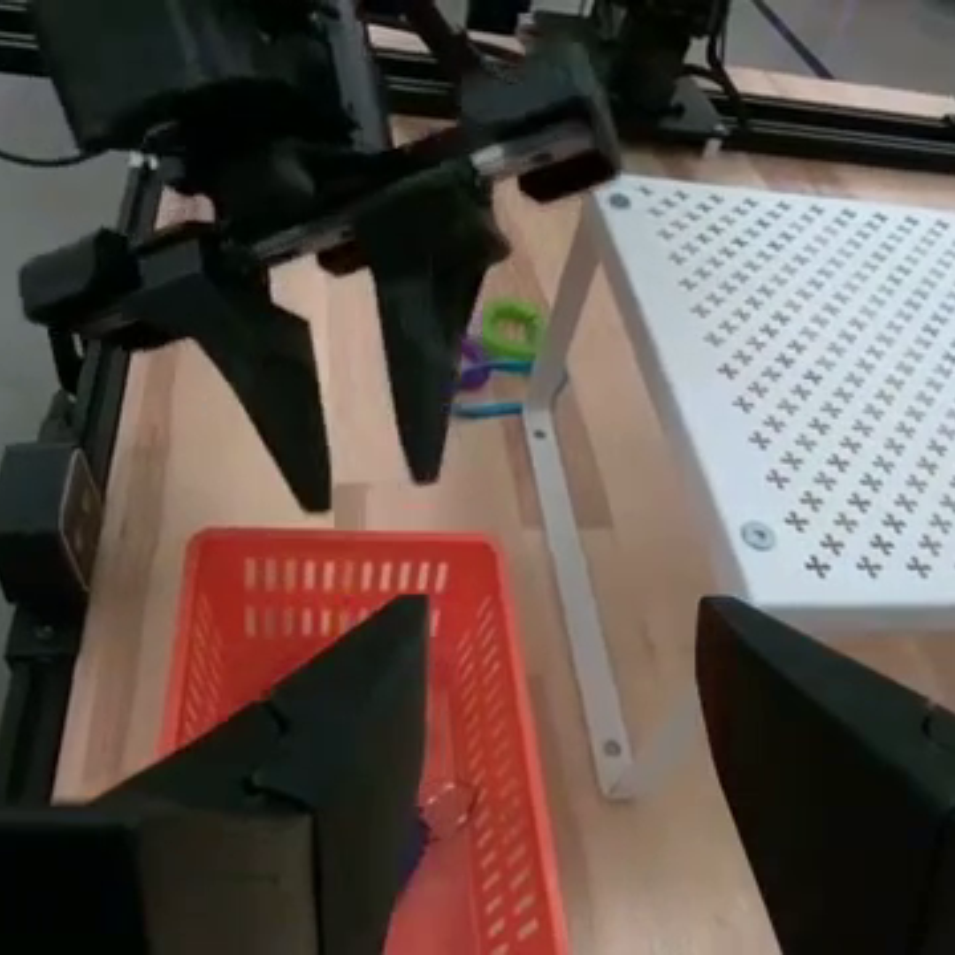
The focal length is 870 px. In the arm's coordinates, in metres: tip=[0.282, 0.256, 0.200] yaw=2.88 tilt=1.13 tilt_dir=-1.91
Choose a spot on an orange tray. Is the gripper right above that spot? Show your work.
Orange tray: pixel (279, 584)
Where the gripper would land: (474, 860)
Gap right in the picture ≈ -0.060 m
Gap up in the picture ≈ 0.132 m
Picture right, in the arm's axes = (cos(yaw), sin(yaw)) = (cos(2.88), sin(2.88)) = (-0.966, 0.259)
Picture up, in the arm's axes = (-sin(yaw), cos(yaw)) = (-0.259, -0.966)
Move = gap right * picture right + gap up * picture up = -0.060 * (-0.966, 0.259) + 0.132 * (-0.259, -0.966) = (0.024, -0.143) m
New position = tip + move = (0.282, 0.256) + (0.024, -0.143) = (0.306, 0.113) m
Distance to move = sqrt(0.024^2 + (-0.143)^2) = 0.145 m
Lined up (within 0.02 m)? 0.145 >= 0.02, so no
